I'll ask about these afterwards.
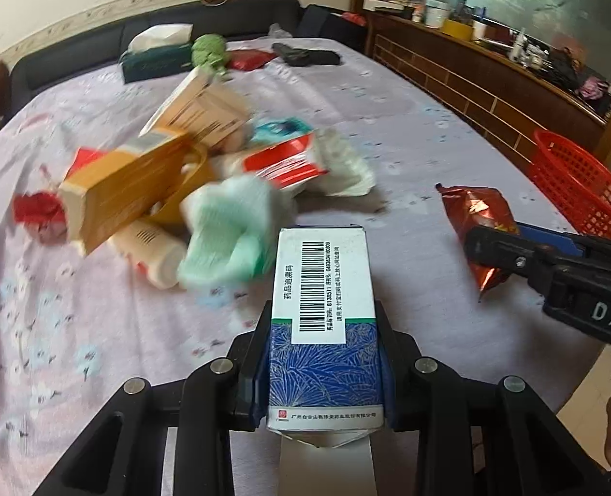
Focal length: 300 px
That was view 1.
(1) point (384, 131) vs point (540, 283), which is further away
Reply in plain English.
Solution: Point (384, 131) is farther.
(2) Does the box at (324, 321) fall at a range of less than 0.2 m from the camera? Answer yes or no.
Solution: yes
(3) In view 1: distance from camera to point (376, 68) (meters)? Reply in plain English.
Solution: Point (376, 68) sits about 0.503 m away.
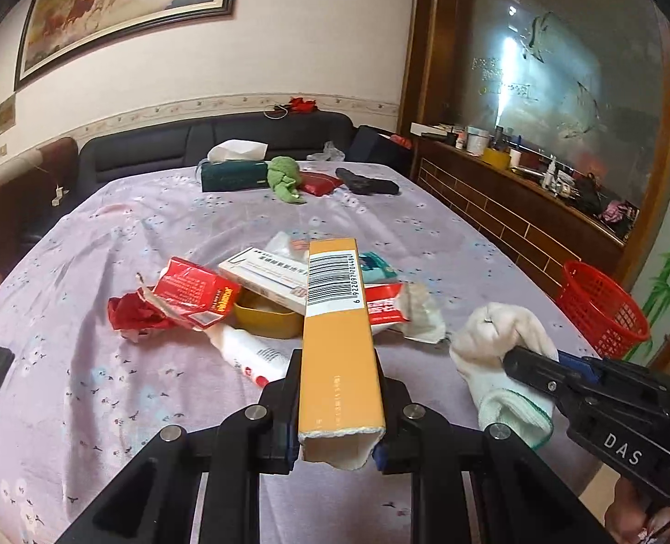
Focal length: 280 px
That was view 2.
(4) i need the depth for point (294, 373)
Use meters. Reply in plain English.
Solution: About 0.091 m from the camera.
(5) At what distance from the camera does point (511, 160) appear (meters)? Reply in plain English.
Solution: It's roughly 0.846 m from the lens.
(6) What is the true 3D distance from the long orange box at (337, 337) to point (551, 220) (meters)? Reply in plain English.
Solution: My estimate is 0.854 m.
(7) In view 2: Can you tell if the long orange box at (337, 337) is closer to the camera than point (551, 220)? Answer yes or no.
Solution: yes
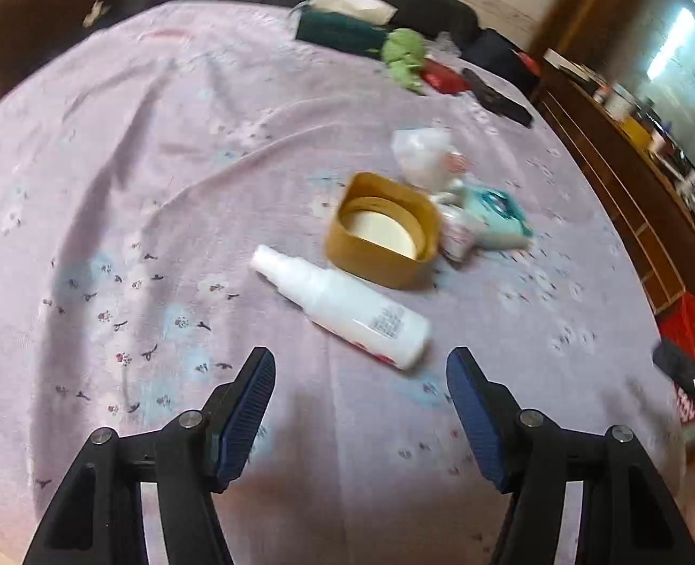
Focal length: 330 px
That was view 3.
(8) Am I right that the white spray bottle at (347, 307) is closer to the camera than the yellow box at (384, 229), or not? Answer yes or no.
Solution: yes
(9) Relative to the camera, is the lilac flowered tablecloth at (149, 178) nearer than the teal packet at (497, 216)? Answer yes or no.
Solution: yes
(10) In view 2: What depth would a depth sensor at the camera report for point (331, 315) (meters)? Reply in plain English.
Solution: Looks like 0.102 m.
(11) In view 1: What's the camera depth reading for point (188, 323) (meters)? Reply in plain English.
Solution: About 0.161 m from the camera.
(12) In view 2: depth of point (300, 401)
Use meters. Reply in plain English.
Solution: About 0.075 m from the camera.
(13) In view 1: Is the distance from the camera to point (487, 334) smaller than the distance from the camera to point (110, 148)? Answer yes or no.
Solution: yes
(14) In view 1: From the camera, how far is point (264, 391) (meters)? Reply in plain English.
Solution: 0.078 m or so.
